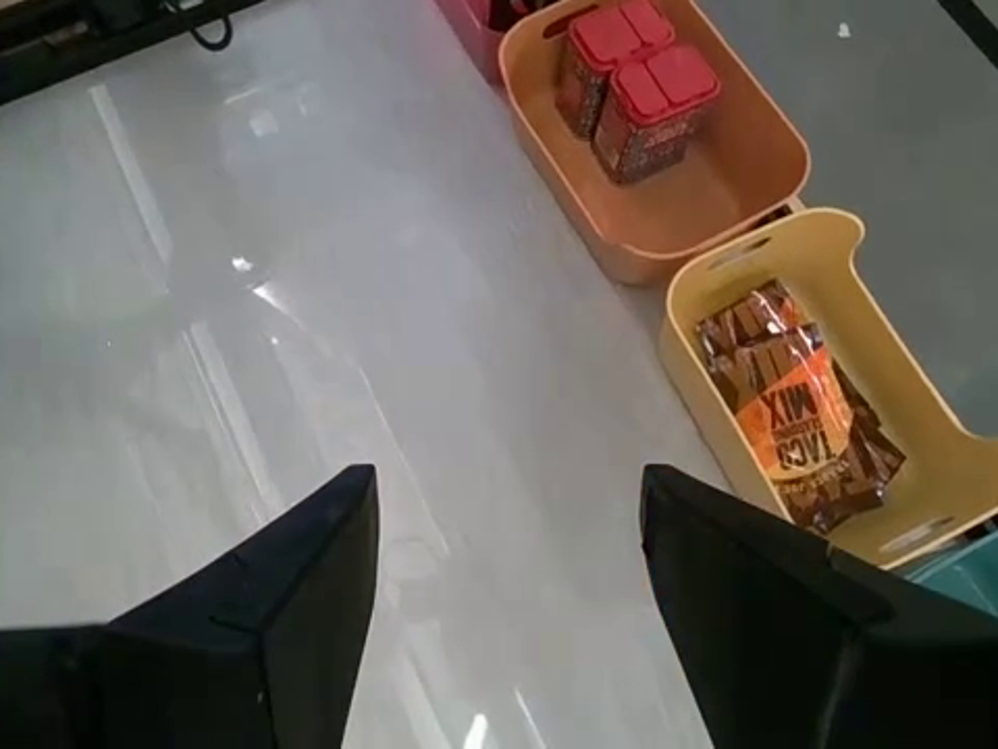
The sideways correction needed to align the end effector with the small jar at (x=664, y=90) is 131 mm to the right.
The sideways correction needed to align the end effector with the yellow bin at (x=955, y=485) is 293 mm to the right.
The forward distance from the fingertips along the gripper's axis to the small jar at (x=664, y=90) is 390 mm.
